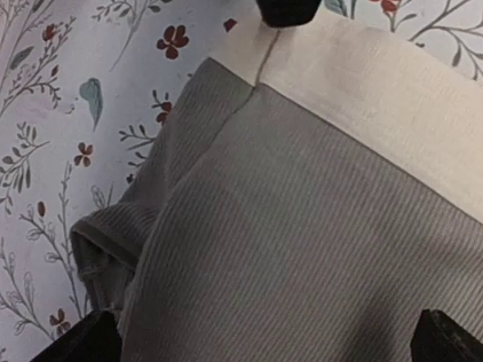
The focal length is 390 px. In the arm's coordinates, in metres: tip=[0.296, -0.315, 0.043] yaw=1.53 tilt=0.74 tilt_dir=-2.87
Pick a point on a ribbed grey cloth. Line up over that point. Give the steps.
Ribbed grey cloth: at (272, 259)
Where the gripper would land: (289, 316)
Error right in the image: about -0.005 m
Error up in the image: about 0.020 m
Image right, in the arm's axes = (cos(yaw), sin(yaw)) = (cos(1.53), sin(1.53)) = (0.041, 0.999)
Image up, in the arm's axes = (-sin(yaw), cos(yaw)) = (-0.999, 0.041)
Move = error right * image right + error up * image up = -0.005 * (0.041, 0.999) + 0.020 * (-0.999, 0.041) = (-0.020, -0.004) m
New position = tip + move = (0.296, -0.315) + (-0.020, -0.004) = (0.276, -0.319) m
Distance to move = sqrt((-0.020)^2 + (-0.004)^2) = 0.02040 m
Lined up before the move (within 0.02 m)? 0.02040 >= 0.02, so no
